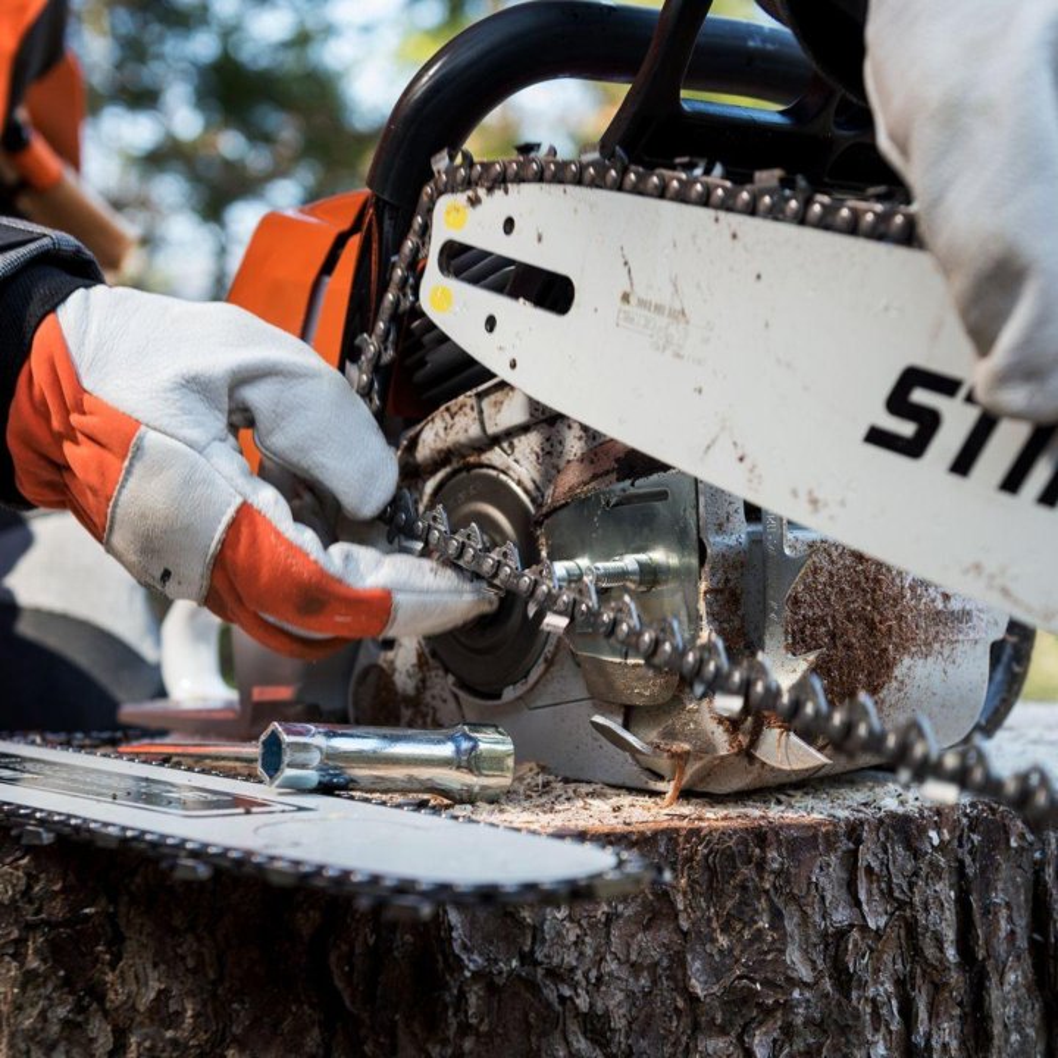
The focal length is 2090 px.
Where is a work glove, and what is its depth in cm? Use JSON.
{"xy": [193, 481], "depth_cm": 70.1}
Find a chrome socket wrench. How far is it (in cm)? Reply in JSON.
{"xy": [388, 760], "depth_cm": 69.6}
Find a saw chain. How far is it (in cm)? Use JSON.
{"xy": [623, 616], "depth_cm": 68.0}
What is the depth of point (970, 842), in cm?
72.1
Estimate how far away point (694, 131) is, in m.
0.71
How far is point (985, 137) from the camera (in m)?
0.56
